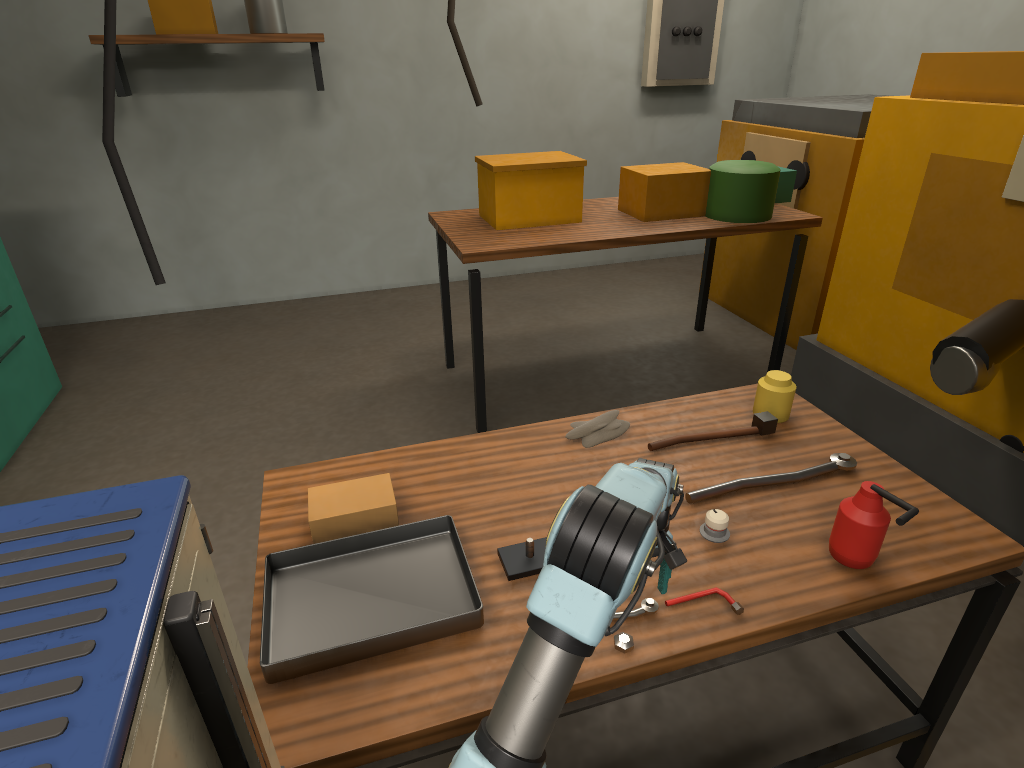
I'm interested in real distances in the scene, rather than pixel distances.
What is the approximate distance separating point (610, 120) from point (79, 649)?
220.74 inches

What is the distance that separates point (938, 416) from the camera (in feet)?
9.02

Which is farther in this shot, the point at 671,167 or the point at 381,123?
the point at 381,123

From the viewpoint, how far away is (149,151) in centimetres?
442.1

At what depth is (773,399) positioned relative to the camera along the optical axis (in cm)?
185.9

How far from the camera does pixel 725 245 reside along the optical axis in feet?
15.51

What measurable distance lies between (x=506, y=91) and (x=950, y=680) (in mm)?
4759

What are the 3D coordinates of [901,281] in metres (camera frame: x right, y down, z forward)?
(1.837, -0.483, 2.883)

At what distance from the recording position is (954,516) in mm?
1506

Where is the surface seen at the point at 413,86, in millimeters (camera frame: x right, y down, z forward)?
(-763, -2305, 4735)

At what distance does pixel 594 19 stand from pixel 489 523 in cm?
476.3

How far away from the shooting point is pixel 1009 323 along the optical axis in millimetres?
2215

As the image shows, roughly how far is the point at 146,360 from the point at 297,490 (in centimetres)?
322.0

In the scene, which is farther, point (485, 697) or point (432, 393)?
point (432, 393)

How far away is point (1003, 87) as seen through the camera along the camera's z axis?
94.63 inches

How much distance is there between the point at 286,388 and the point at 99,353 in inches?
62.91

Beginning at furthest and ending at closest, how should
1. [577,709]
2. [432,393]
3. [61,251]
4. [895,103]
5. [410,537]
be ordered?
1. [61,251]
2. [432,393]
3. [895,103]
4. [410,537]
5. [577,709]

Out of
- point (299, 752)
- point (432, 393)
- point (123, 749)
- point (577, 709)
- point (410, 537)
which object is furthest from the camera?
point (432, 393)

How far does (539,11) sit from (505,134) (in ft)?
3.04

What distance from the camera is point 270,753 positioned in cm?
72.1

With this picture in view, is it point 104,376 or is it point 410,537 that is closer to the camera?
point 410,537

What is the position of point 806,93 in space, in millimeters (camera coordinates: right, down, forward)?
(2630, -2595, 5458)

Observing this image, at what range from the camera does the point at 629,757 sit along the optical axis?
5.811 ft
